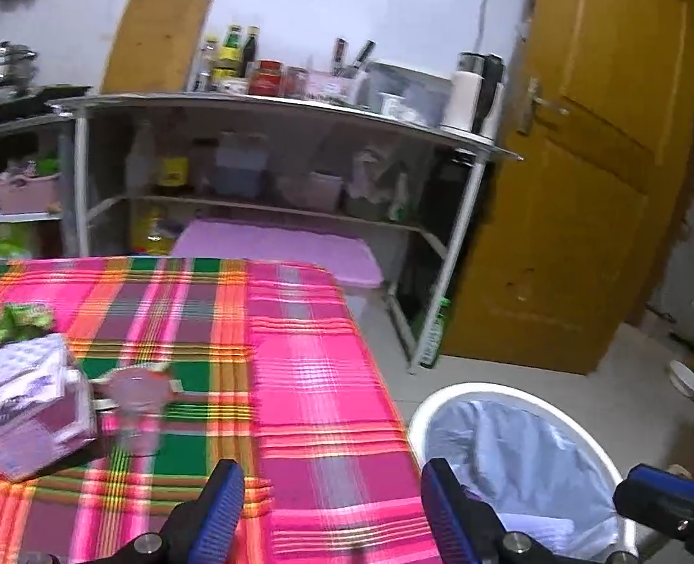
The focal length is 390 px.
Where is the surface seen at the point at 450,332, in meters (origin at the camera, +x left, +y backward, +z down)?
(-0.348, -1.275, 0.161)

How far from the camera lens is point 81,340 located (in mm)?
275

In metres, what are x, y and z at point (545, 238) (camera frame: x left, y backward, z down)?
(-0.652, -1.172, -0.170)

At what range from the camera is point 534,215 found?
1.132 metres

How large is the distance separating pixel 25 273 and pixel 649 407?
7.099 ft

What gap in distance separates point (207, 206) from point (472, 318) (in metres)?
0.955

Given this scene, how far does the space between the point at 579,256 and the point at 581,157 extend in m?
0.355

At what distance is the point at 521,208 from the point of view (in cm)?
111.9

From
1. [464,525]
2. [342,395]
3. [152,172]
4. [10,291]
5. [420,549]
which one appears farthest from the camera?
[152,172]

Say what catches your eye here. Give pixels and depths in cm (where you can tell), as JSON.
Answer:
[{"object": "plaid table", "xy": [314, 365], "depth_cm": 30.8}, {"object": "bin", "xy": [523, 460], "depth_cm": 37.0}, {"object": "green wrapper", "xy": [20, 321], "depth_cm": 22.9}, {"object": "purple-white box", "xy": [23, 413], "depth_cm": 14.1}, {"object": "clear cup", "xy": [137, 397]}]

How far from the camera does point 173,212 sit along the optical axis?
47.85 inches

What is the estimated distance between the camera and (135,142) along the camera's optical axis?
103.1 centimetres

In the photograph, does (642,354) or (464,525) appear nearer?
(464,525)

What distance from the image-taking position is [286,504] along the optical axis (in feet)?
0.611

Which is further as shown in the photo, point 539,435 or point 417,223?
point 417,223

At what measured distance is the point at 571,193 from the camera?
43.63 inches

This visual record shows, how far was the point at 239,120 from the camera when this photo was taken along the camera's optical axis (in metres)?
1.150

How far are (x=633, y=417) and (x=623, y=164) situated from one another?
102.9 cm
